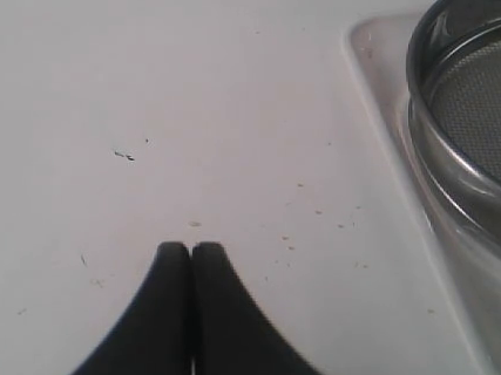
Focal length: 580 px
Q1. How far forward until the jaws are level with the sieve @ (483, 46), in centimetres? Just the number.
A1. 23.0

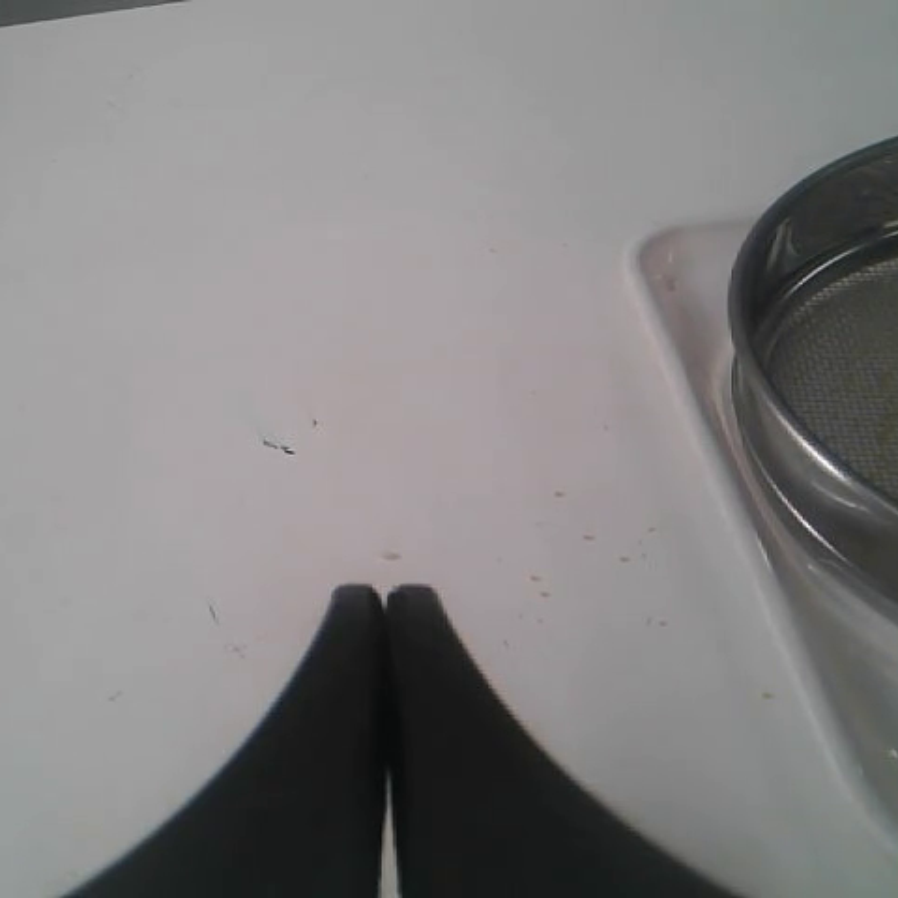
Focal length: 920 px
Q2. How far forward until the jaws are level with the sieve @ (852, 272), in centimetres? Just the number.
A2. 23.0

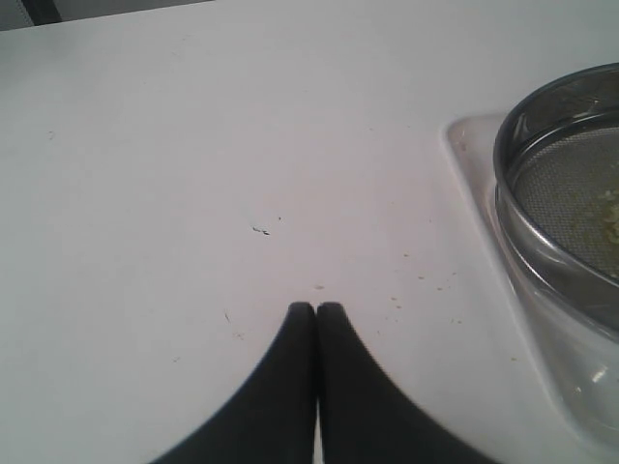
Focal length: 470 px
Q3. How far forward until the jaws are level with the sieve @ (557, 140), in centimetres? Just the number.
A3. 23.0

